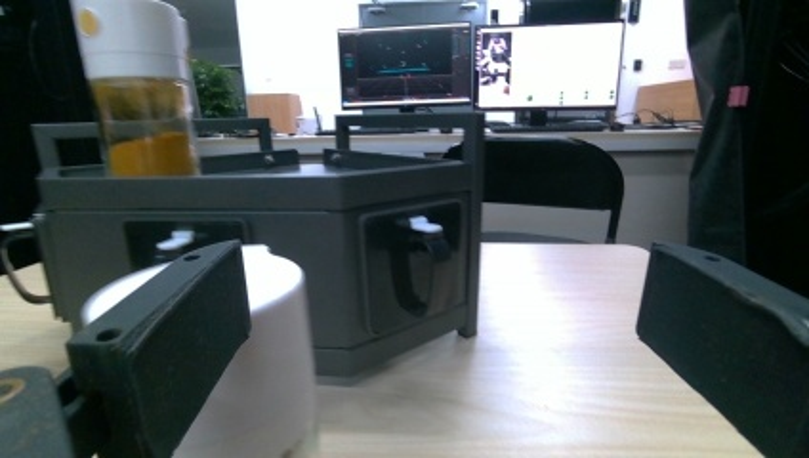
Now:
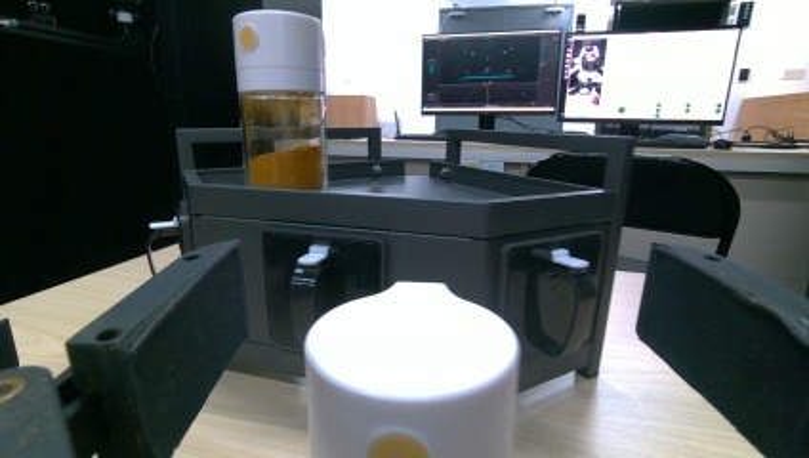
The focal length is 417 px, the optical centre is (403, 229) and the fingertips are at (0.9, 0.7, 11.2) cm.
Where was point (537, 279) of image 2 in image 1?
[406, 249]
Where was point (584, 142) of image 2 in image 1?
[451, 120]
